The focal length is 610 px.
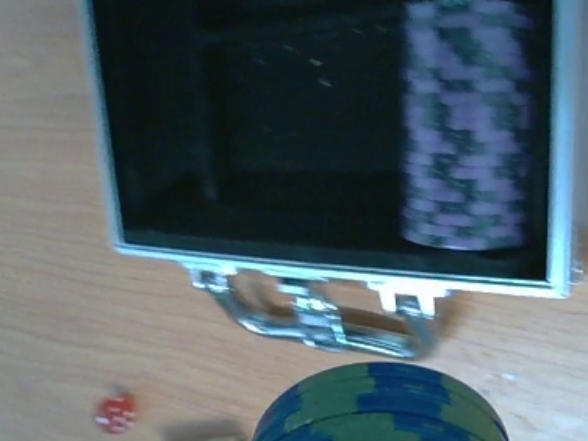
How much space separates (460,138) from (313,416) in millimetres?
112

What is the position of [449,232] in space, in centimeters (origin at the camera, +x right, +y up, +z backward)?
(4.5, -0.3, -17.4)

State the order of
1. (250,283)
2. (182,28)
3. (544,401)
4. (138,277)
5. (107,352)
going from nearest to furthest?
(544,401) → (182,28) → (250,283) → (138,277) → (107,352)

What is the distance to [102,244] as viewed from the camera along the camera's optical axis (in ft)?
1.170

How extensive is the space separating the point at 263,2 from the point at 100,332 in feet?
0.728

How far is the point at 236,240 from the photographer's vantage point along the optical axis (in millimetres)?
245

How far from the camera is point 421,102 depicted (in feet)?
0.576

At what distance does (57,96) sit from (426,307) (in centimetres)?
25.1

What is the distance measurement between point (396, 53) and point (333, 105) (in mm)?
33

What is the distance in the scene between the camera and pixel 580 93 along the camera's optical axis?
16.7 cm

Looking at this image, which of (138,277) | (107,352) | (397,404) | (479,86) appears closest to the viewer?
(397,404)

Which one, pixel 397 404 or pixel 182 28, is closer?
pixel 397 404

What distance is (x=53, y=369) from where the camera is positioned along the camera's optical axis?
1.356 ft

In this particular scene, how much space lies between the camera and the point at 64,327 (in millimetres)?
396

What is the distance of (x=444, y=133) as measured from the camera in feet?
0.560

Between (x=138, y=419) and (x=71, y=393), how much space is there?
6.5 cm

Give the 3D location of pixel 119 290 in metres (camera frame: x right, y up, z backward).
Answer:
(-0.096, -0.039, -0.354)

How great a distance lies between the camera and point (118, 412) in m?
0.360

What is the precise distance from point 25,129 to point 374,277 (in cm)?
26.3

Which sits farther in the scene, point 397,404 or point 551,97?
point 551,97

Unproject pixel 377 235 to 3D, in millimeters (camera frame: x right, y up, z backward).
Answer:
(29, -5, -209)

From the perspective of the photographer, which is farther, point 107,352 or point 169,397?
point 107,352

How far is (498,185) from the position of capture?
0.170 meters
